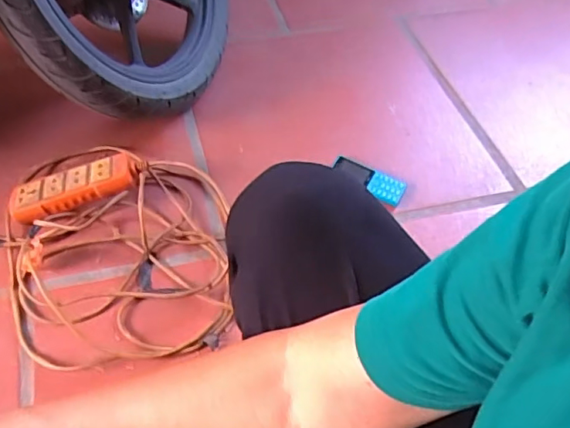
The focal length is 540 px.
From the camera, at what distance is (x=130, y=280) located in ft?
2.50

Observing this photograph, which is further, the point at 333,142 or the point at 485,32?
the point at 485,32

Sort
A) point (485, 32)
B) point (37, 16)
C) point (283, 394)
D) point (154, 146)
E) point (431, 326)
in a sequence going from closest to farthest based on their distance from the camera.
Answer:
point (431, 326)
point (283, 394)
point (37, 16)
point (154, 146)
point (485, 32)

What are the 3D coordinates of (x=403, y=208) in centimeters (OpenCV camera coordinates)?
(19.4, -0.9, 90.6)

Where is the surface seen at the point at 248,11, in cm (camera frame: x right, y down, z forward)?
(-8.1, -44.6, 115.2)

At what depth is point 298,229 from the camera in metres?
0.36

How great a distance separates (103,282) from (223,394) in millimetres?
463

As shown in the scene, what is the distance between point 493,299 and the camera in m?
0.25

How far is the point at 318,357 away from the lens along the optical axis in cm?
32.4

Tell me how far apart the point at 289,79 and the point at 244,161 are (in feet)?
0.76

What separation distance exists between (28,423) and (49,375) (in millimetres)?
347

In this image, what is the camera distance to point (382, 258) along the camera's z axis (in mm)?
364

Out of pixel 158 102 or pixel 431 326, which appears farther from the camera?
pixel 158 102

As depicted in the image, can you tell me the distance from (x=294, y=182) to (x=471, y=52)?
96.1cm

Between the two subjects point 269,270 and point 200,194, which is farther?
point 200,194

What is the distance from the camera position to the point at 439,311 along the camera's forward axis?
273 mm

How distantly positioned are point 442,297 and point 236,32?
36.90 inches

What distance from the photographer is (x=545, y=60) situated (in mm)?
1188

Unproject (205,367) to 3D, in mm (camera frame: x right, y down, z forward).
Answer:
(-53, 101, 361)

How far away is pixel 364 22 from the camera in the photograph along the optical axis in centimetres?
125.5

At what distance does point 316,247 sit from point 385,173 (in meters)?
0.58

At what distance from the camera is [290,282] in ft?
1.19

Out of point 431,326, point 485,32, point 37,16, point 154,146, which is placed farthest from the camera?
point 485,32
